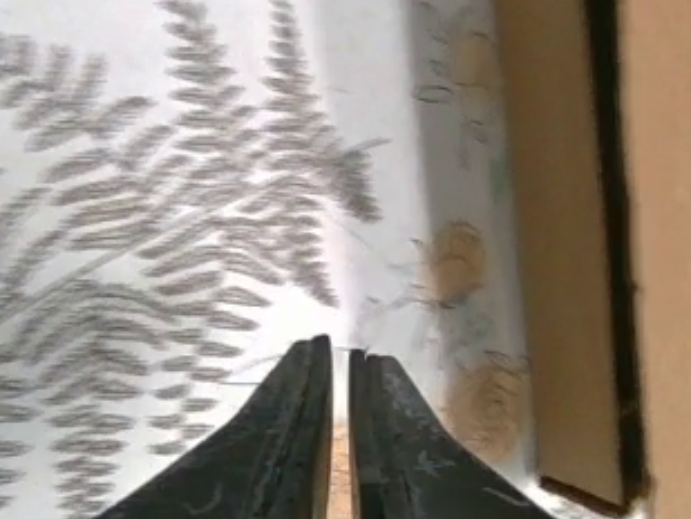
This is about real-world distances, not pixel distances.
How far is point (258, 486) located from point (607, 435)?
0.471 ft

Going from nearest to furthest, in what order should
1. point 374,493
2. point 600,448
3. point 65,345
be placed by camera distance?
1. point 374,493
2. point 65,345
3. point 600,448

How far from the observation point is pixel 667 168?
17.7cm

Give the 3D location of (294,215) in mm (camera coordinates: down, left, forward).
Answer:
(-8, 10, 183)

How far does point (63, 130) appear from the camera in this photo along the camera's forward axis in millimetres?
154

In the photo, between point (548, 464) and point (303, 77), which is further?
point (548, 464)

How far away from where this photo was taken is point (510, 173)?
0.217m

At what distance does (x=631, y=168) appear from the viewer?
16.7 cm

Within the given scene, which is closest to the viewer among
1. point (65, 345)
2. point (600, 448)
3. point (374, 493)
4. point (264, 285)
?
point (374, 493)

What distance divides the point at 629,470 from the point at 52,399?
12.7cm

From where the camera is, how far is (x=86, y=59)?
155mm

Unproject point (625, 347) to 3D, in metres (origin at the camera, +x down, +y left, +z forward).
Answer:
(0.019, -0.060, 0.205)

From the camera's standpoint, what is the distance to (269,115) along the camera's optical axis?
0.579 feet

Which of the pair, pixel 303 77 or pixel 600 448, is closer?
pixel 303 77

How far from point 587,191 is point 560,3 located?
0.039 m

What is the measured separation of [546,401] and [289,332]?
7.5 centimetres

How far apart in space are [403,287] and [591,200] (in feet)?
0.141

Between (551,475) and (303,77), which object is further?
(551,475)

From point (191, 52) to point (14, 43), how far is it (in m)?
0.030

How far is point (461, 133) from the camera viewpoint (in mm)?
206

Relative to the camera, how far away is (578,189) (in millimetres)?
202

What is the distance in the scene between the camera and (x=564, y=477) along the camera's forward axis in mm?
233

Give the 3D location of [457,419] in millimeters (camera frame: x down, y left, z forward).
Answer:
(36, -26, 220)
